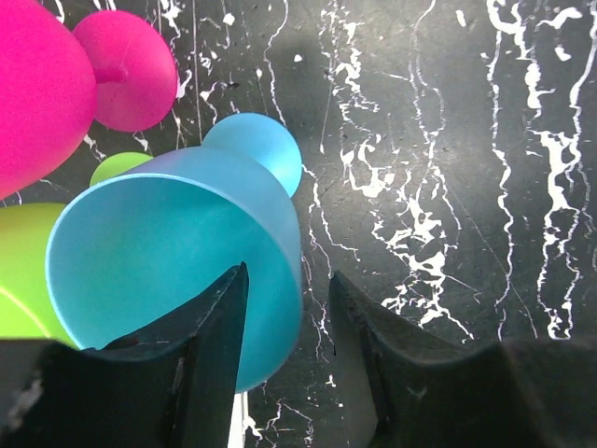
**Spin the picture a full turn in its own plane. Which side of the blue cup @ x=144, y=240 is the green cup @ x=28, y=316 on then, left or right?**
left

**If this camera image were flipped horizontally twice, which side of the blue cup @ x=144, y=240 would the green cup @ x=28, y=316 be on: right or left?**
left

